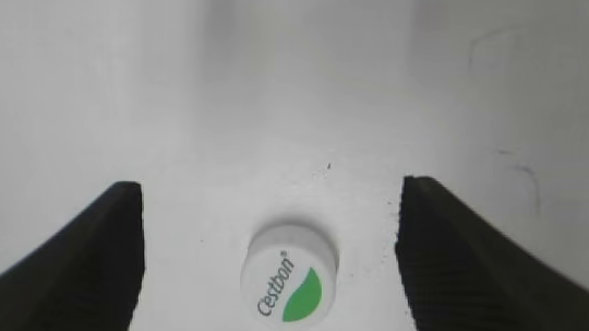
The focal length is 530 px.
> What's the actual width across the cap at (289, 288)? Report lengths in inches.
Roughly 1.2 in.
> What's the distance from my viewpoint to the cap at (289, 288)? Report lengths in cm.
Estimated at 17.6 cm.
